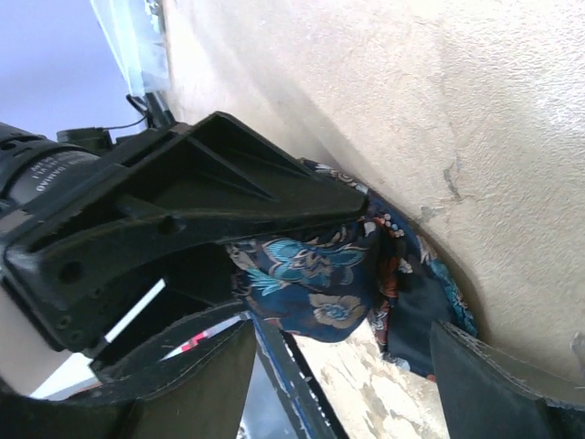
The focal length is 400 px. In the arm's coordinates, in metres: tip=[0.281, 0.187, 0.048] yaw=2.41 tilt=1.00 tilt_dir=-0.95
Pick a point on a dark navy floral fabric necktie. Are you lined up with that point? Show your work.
Dark navy floral fabric necktie: at (321, 279)
Spot straight below the gripper: (408, 289)
Offset right in the picture: about -0.018 m
Offset up in the picture: about 0.007 m
Picture right, in the arm's axes = (cos(yaw), sin(yaw)) = (cos(2.41), sin(2.41)) = (-0.744, 0.668)
Picture up, in the arm's axes = (-sin(yaw), cos(yaw)) = (-0.668, -0.744)
Move = offset right * picture right + offset up * picture up = -0.018 * (-0.744, 0.668) + 0.007 * (-0.668, -0.744) = (0.009, -0.017) m
New position = tip + move = (0.281, 0.187) + (0.009, -0.017) = (0.290, 0.170) m
Distance to move = sqrt(0.009^2 + (-0.017)^2) = 0.019 m
Lined up (within 0.02 m)? 0.019 < 0.02, so yes
